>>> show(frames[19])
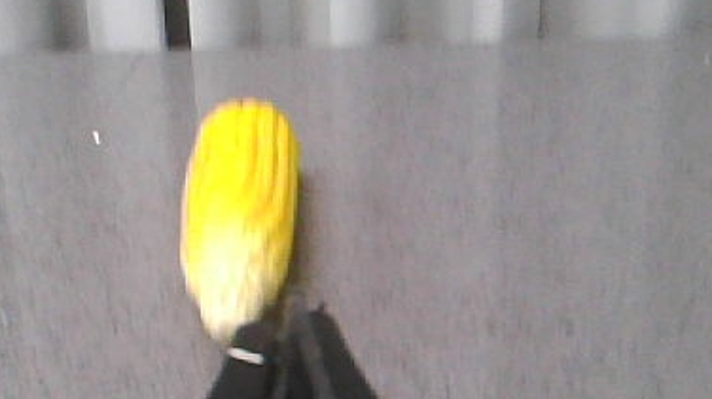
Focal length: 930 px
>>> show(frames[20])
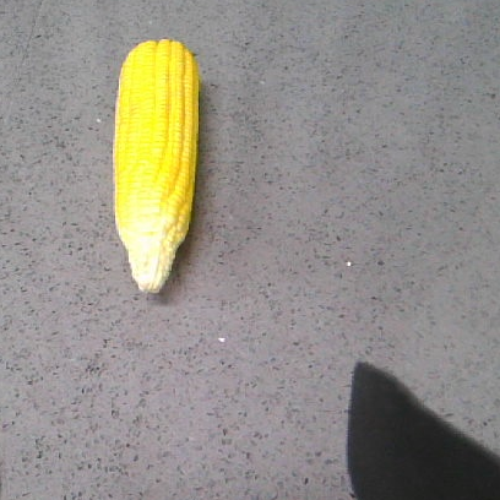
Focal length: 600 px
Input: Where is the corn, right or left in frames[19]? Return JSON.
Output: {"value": "left"}
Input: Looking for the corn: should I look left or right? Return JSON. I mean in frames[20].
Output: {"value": "left"}
